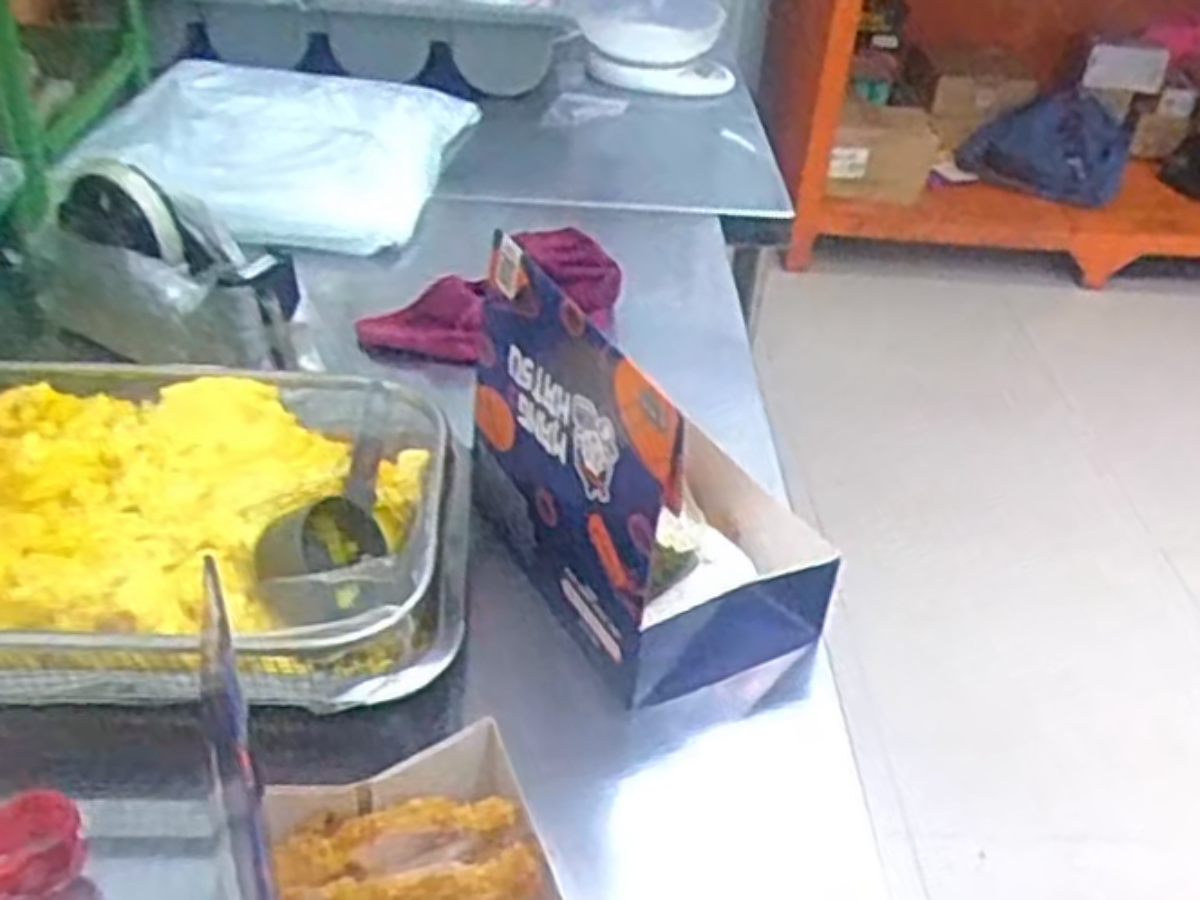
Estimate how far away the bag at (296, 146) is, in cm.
96.5
